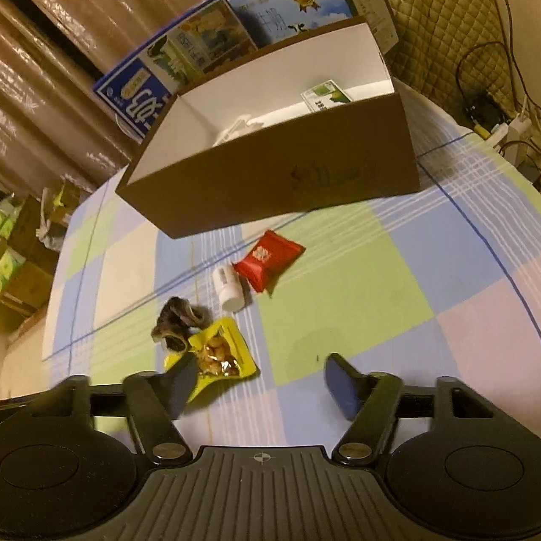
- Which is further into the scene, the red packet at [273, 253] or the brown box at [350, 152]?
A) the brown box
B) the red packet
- B
